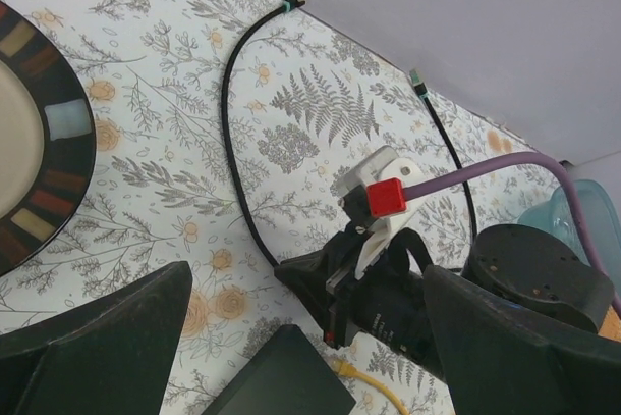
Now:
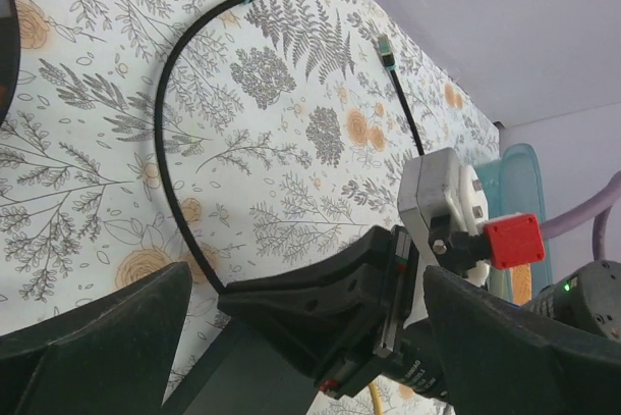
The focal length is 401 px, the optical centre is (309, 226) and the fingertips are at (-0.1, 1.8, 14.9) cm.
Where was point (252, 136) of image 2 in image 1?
[278, 196]
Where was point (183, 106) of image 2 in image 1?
[217, 178]
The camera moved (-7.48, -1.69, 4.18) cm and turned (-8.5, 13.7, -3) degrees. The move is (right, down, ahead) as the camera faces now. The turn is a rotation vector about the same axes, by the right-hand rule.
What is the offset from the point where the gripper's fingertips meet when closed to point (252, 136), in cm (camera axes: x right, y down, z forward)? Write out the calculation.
Same point in image 1: (278, 196)
Lens distortion: small
Without the rotation = (278, 196) rotated by (8.5, -13.7, 3) degrees = (179, 127)
Disparity in x = 179 - 252 = -73 px
Pixels from centre = 179 - 309 = -130 px
Depth = (focal length * move right - pixels from centre * move ahead) / disparity = (401 * (-7.48) - (-130) * 4.18) / (-73) = (-2999.48 - (-543.4)) / (-73) = -2456.08 / (-73) = 33.6 cm
Right of the camera = (x - centre x) * depth / focal length = (252 - 309) * 33.6 / 401 = -4.8 cm
Down from the camera = (y - centre y) * depth / focal length = (136 - 226) * 33.6 / 401 = -7.5 cm
From the fingertips = (right, down, depth) - fingertips = (-4.8, -7.5, 33.6) - (-0.1, 1.8, 14.9) = (-4.7, -9.3, 18.7) cm
Between the fingers? no
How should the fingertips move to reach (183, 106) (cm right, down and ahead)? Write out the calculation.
Same point in image 1: (217, 178)
Lens distortion: small
Without the rotation = (217, 178) rotated by (8.5, -13.7, 3) degrees = (108, 100)
Disparity in x = 108 - 183 = -75 px
Pixels from centre = 108 - 309 = -201 px
Depth = (focal length * move right - pixels from centre * move ahead) / disparity = (401 * (-7.48) - (-201) * 4.18) / (-75) = (-2999.48 - (-840.18)) / (-75) = -2159.3 / (-75) = 28.8 cm
Right of the camera = (x - centre x) * depth / focal length = (183 - 309) * 28.8 / 401 = -9.0 cm
Down from the camera = (y - centre y) * depth / focal length = (106 - 226) * 28.8 / 401 = -8.6 cm
From the fingertips = (right, down, depth) - fingertips = (-9.0, -8.6, 28.8) - (-0.1, 1.8, 14.9) = (-8.9, -10.4, 13.9) cm
Between the fingers? no
